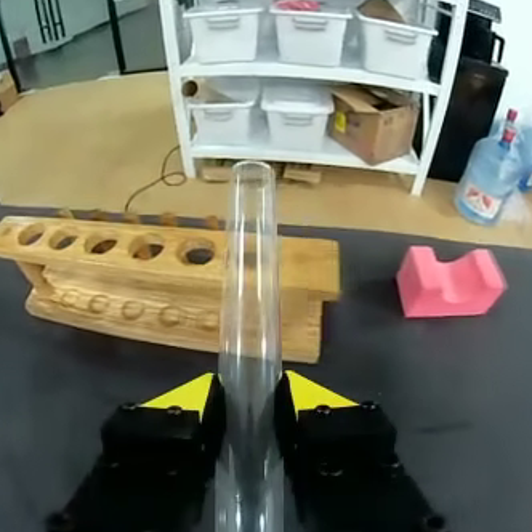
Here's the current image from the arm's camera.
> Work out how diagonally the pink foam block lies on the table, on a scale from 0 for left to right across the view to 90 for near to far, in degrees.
4
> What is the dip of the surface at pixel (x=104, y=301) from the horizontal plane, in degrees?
10
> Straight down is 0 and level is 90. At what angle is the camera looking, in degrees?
40
